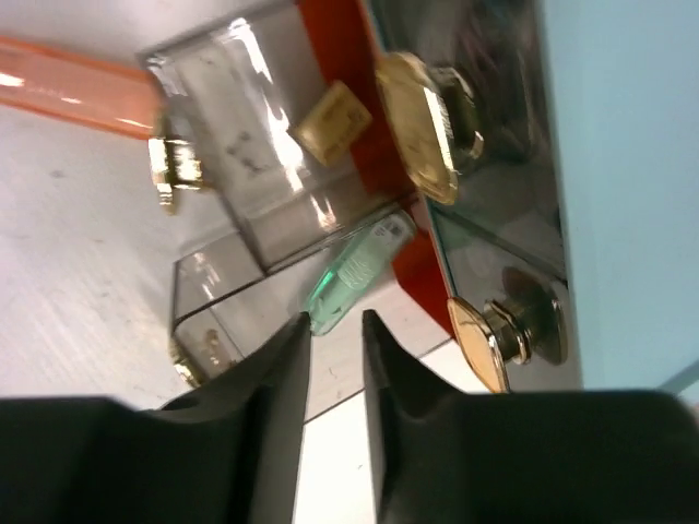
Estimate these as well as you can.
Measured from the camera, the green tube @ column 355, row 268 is 24.5 cm away.
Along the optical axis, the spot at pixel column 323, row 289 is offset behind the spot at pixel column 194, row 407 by 17.6 cm.
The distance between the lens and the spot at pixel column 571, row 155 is 8.6 cm.
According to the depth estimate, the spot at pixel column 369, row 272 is 24.6 cm from the camera.
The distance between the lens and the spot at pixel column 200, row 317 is 23.0 cm.
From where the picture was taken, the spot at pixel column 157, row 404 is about 24.1 cm away.
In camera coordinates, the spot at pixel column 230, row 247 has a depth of 22.0 cm.
